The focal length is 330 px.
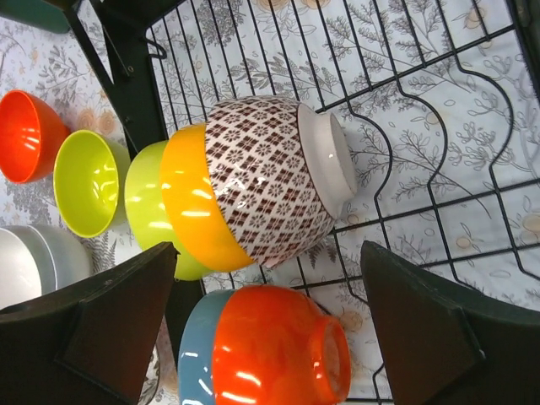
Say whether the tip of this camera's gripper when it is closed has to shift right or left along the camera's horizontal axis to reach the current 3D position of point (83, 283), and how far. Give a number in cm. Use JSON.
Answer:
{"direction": "left", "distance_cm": 5.2}

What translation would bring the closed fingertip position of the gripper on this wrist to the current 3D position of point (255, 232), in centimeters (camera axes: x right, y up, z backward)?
(-0.7, 0.5, -2.9)

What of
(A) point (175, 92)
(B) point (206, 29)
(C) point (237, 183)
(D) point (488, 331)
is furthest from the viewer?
(A) point (175, 92)

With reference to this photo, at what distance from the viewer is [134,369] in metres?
0.105

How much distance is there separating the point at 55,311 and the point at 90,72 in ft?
1.399

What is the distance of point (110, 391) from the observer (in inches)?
3.53

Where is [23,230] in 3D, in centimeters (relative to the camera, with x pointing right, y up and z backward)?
(-27.2, -2.7, -36.1)

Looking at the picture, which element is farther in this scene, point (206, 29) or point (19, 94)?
point (19, 94)

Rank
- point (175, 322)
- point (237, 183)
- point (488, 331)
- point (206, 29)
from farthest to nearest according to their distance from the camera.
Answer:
point (206, 29) → point (175, 322) → point (237, 183) → point (488, 331)

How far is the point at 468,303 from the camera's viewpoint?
78mm

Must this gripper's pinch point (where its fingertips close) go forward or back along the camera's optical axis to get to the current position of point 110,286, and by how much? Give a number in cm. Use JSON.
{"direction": "back", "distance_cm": 5.7}

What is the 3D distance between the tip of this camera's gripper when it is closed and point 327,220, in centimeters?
5.6

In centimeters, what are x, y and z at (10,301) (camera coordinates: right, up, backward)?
(-31.5, -11.6, -39.7)

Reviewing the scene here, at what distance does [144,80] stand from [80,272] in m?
0.238

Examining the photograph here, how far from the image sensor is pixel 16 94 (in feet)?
1.292

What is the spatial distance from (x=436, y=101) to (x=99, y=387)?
9.74 inches

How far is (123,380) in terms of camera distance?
0.320ft

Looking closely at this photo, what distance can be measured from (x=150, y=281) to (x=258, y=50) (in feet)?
0.799

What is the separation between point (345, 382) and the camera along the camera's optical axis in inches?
8.38

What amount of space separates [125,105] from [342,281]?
0.233 m

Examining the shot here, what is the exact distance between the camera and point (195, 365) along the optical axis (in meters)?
0.200

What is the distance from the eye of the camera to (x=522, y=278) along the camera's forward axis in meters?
0.213

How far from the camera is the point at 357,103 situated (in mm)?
256

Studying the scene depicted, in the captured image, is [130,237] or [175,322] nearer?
[175,322]

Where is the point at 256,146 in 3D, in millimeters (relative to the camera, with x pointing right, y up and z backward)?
(-7, 31, -172)

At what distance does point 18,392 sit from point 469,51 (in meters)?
0.276

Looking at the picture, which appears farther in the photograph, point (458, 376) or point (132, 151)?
point (132, 151)
